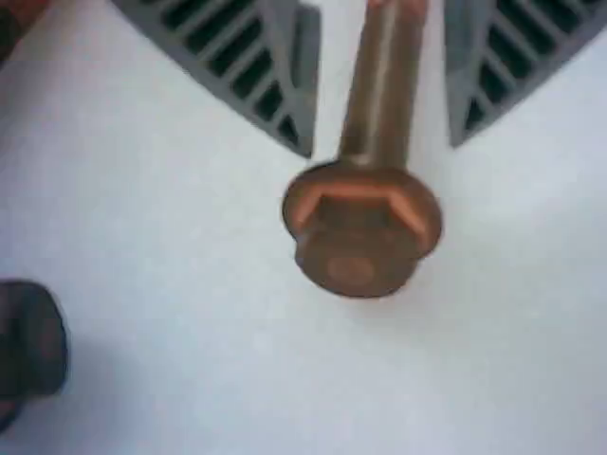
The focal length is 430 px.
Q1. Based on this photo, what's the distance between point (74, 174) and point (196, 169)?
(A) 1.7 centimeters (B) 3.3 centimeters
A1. B

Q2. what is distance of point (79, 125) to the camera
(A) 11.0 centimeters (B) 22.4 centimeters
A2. A

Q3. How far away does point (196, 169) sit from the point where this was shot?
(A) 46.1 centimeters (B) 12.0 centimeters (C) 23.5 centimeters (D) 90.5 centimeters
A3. B

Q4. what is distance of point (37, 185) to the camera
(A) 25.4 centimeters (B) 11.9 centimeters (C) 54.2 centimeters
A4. B

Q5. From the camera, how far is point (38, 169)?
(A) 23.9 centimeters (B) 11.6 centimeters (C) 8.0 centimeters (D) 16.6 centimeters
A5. B

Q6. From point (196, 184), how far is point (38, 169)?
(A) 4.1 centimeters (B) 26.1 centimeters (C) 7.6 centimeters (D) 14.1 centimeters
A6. A

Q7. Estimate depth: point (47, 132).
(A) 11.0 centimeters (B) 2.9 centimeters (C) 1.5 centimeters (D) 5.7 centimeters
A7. A

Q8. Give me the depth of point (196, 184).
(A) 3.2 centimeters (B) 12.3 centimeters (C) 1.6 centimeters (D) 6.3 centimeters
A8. B

